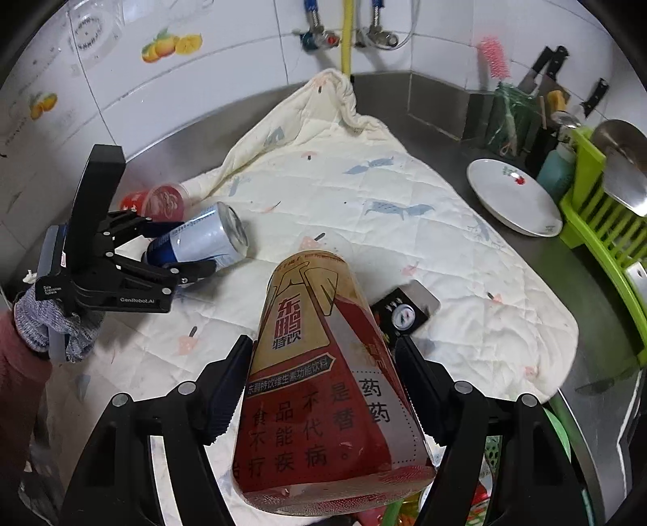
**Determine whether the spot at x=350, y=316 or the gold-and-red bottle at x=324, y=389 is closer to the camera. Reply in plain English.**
Pretty sure it's the gold-and-red bottle at x=324, y=389.

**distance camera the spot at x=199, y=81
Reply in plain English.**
About 278 millimeters from the camera.

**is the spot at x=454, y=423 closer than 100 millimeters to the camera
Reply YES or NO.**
YES.

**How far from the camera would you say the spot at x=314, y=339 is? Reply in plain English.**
That's 93 millimeters.

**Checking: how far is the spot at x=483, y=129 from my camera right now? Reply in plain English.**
That's 404 millimeters.

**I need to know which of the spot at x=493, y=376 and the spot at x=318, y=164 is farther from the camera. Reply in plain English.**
I'd go with the spot at x=318, y=164.

